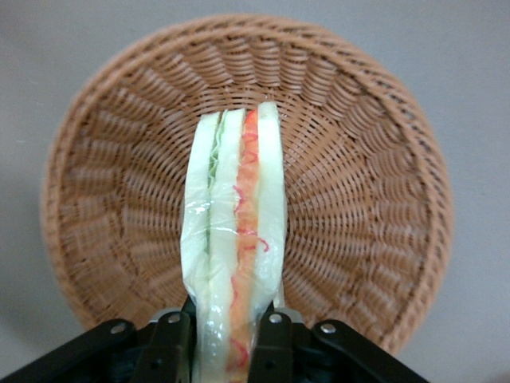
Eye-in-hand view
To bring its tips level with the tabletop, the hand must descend 11.7 centimetres.
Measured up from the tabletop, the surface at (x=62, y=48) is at 0.0 centimetres.
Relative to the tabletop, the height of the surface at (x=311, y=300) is 1.5 centimetres.
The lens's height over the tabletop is 26.6 centimetres.
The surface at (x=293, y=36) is 5.7 centimetres above the tabletop.
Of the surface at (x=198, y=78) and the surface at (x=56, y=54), the surface at (x=198, y=78) is higher.
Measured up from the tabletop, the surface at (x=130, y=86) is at 4.7 centimetres.
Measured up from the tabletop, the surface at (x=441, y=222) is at 5.9 centimetres.
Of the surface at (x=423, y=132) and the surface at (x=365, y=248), the surface at (x=423, y=132) is higher.
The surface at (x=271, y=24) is 5.6 centimetres above the tabletop.
